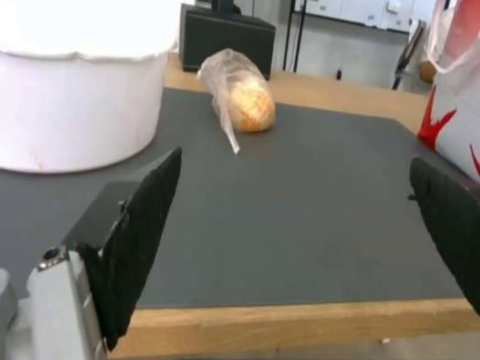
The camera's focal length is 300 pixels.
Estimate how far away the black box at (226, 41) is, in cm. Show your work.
Physical size ≈ 21.0 cm
Edge pixels: (179, 37), (273, 46)
Size in pixels = √((273 - 179)² + (46 - 37)²) = 94 px
Distance from the camera = focal length · physical size / size in pixels = 300 · 21.0 / 94 = 67.0 cm
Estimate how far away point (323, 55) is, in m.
3.178
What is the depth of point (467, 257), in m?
0.094
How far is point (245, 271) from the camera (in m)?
0.230
